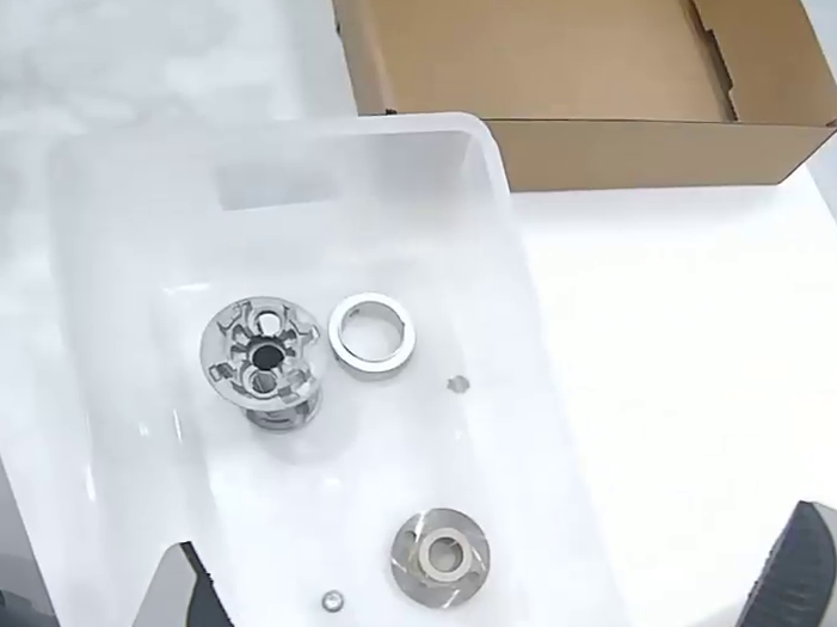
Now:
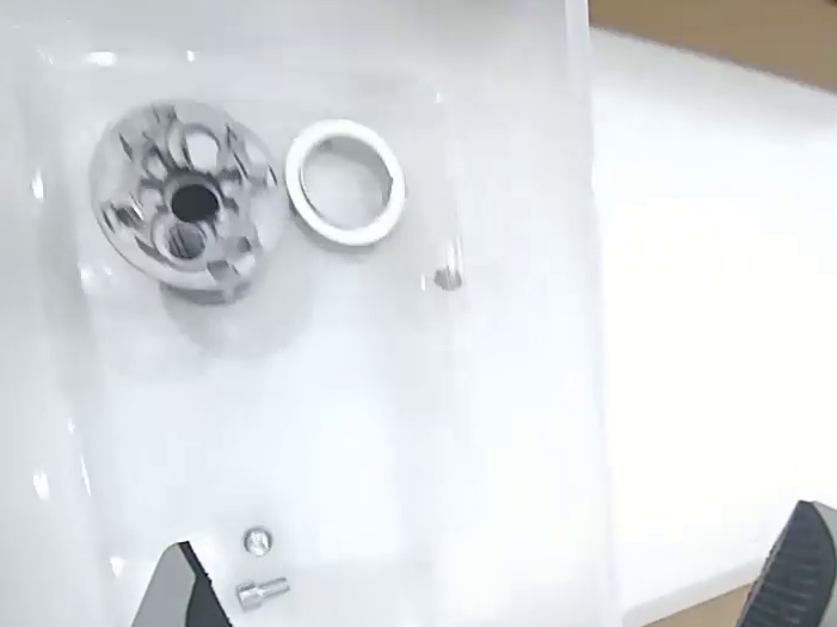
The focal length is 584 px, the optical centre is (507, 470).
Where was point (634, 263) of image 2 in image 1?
[608, 346]
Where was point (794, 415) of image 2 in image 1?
[791, 445]
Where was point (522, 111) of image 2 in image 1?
[477, 252]
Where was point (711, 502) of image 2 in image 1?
[727, 532]
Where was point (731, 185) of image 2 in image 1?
[679, 272]
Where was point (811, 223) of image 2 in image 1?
[761, 286]
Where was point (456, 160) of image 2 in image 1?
[451, 300]
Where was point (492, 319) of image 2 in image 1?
[496, 406]
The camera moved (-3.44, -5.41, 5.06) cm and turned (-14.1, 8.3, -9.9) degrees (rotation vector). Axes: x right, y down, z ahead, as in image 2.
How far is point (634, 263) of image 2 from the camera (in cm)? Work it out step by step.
Match in image 1: (608, 346)
Lens distortion: small
Corrected for the turn = (608, 346) rotated by (14.1, -8.3, 9.9) degrees = (561, 202)
Disparity in x = 561 − 634 = -73 px
Pixels from centre = 561 − 507 = 54 px
Depth = (focal length × move right − pixels from centre × move ahead) ÷ disparity = (584 × (-3.44) − 54 × 5.06) ÷ (-73) = (-2008.96 − 273.24) ÷ (-73) = -2282.2 ÷ (-73) = 31.3 cm
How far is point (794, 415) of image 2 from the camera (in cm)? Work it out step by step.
Match in image 1: (791, 445)
Lens distortion: small
Corrected for the turn = (791, 445) rotated by (14.1, -8.3, 9.9) degrees = (712, 345)
Disparity in x = 712 − 794 = -82 px
Pixels from centre = 712 − 507 = 205 px
Depth = (focal length × move right − pixels from centre × move ahead) ÷ disparity = (584 × (-3.44) − 205 × 5.06) ÷ (-82) = (-2008.96 − 1037.3) ÷ (-82) = -3046.26 ÷ (-82) = 37.1 cm
